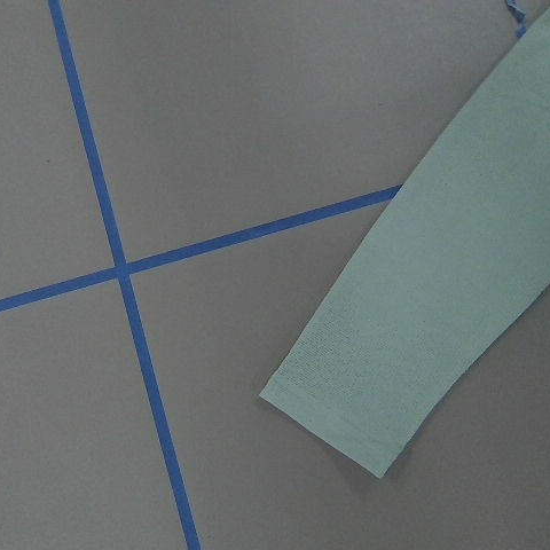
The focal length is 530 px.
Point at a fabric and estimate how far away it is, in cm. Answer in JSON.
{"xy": [496, 209], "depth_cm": 44.9}
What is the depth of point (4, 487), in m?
0.436
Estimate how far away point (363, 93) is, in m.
0.469
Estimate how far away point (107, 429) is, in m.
0.440
